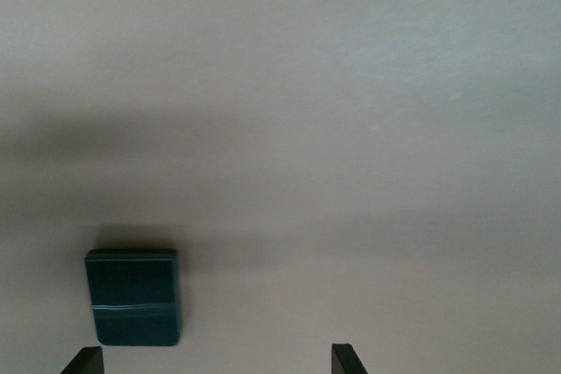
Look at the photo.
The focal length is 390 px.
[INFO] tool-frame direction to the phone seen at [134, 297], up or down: Down.
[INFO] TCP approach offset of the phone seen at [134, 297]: 139 mm.
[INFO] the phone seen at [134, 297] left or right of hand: Left.
